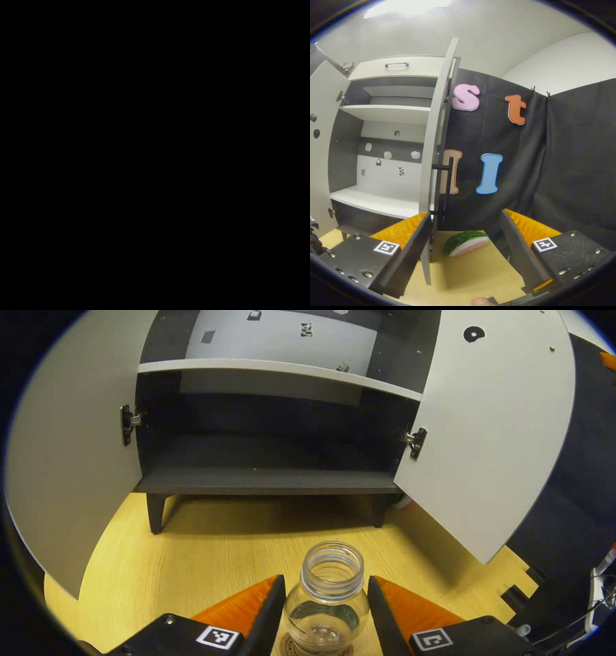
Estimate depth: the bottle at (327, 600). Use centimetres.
11.3 centimeters
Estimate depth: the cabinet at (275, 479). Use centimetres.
32.2 centimeters
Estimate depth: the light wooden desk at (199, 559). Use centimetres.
29.5 centimeters
